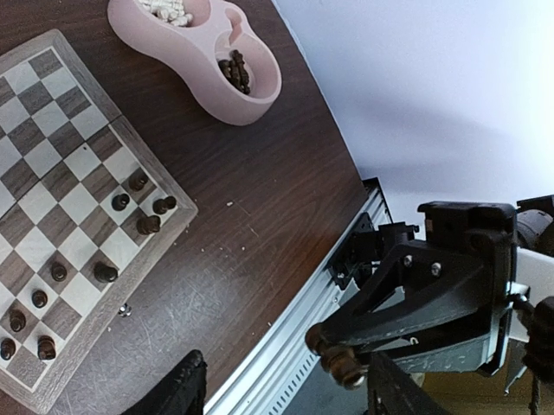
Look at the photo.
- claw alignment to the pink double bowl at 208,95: 110 mm to the left, then 86 mm up
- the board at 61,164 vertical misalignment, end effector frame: 41 mm up
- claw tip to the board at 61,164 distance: 269 mm
